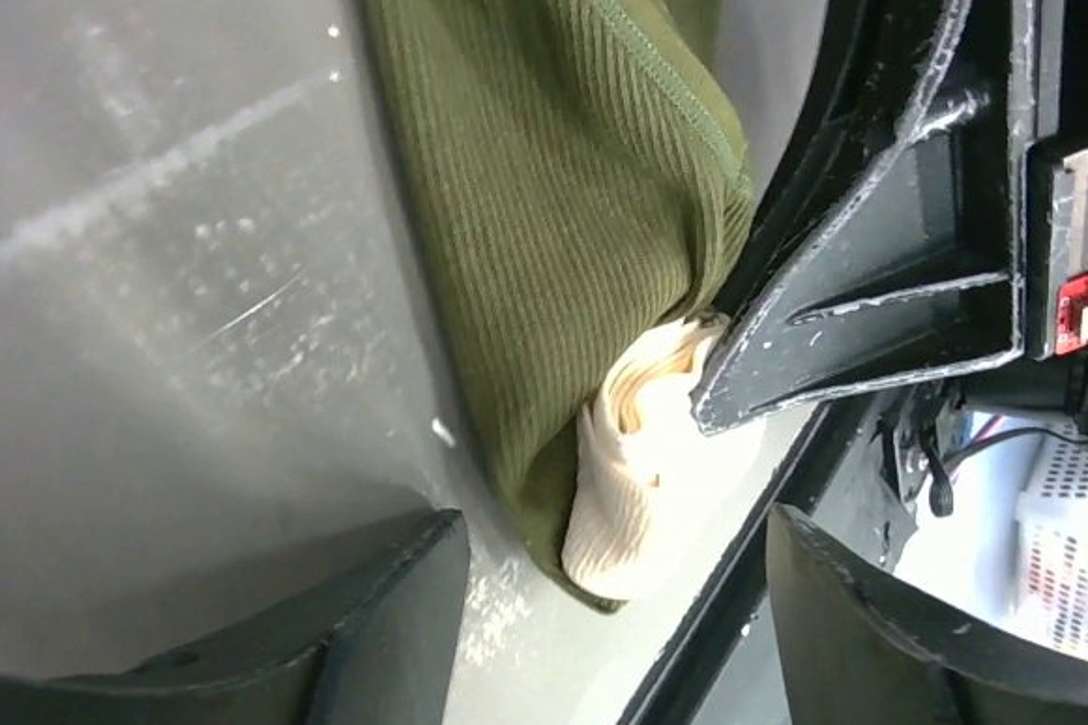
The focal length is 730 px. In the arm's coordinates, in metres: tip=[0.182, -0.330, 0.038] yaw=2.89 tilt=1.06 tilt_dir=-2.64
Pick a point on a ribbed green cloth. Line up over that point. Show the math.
Ribbed green cloth: pixel (568, 130)
Where the gripper would land: (543, 505)
Gap right in the picture: about -0.004 m
Gap up in the picture: about 0.075 m
Picture right, in the arm's axes = (cos(yaw), sin(yaw)) = (cos(2.89), sin(2.89)) = (-0.969, 0.249)
Picture up, in the arm's axes = (-sin(yaw), cos(yaw)) = (-0.249, -0.969)
Move = gap right * picture right + gap up * picture up = -0.004 * (-0.969, 0.249) + 0.075 * (-0.249, -0.969) = (-0.015, -0.074) m
New position = tip + move = (0.182, -0.330) + (-0.015, -0.074) = (0.167, -0.404) m
Length of the move = sqrt((-0.015)^2 + (-0.074)^2) = 0.076 m
Already lined up (within 0.02 m)? 0.076 >= 0.02, so no
